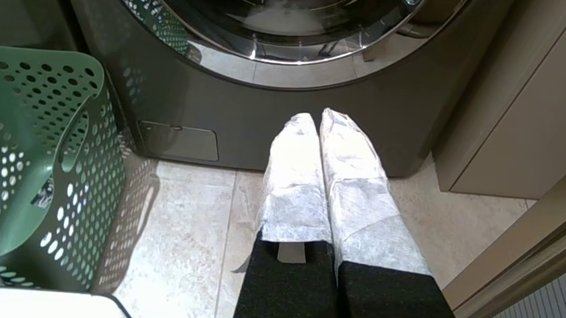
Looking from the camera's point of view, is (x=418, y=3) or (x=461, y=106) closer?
(x=418, y=3)

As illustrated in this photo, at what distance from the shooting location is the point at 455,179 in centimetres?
95.2

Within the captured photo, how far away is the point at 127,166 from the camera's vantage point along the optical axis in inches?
38.22

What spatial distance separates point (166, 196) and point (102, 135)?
0.243m

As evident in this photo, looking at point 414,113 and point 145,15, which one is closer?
point 145,15

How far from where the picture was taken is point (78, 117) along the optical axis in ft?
2.105

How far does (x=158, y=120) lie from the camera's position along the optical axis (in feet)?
2.865

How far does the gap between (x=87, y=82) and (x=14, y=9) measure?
0.159 m

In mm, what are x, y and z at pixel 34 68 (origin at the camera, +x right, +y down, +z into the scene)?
(-443, -162, 768)

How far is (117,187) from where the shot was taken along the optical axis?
88.3 cm

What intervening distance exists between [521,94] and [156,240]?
0.728 m

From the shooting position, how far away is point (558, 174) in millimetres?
908

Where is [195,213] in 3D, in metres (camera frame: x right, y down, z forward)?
(-0.185, 0.113, 0.933)

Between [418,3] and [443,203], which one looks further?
[443,203]

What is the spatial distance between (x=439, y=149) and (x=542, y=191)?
24.1cm

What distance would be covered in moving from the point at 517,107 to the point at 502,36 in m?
0.131

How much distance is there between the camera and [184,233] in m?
0.905

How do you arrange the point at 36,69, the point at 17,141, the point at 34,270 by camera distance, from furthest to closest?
1. the point at 17,141
2. the point at 36,69
3. the point at 34,270

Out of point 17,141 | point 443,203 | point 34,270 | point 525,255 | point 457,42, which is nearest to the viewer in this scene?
point 525,255

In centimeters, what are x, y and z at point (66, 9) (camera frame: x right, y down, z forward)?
(-36.9, -25.7, 73.2)

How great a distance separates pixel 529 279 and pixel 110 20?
656 millimetres

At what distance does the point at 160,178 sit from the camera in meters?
0.971

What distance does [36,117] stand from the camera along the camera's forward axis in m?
0.844
